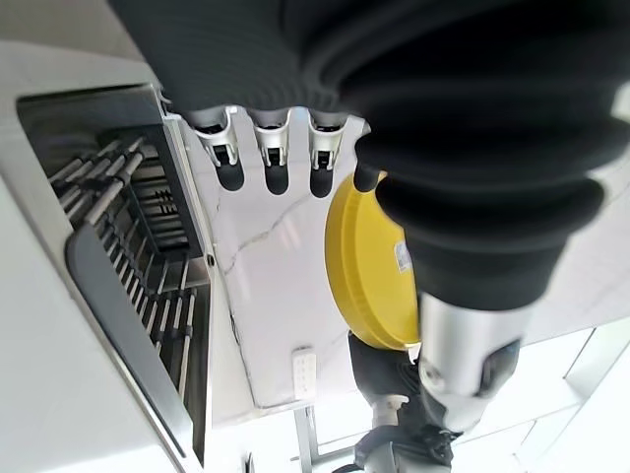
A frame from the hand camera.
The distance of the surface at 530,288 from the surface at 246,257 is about 0.683 m.
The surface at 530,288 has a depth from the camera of 0.064 m.
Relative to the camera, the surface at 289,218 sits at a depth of 0.689 m.
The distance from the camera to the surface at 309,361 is 0.928 m.
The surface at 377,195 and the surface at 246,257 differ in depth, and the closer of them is the surface at 377,195.
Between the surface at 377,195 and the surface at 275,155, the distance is 0.097 m.
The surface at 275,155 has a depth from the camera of 0.154 m.
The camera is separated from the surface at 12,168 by 0.125 m.
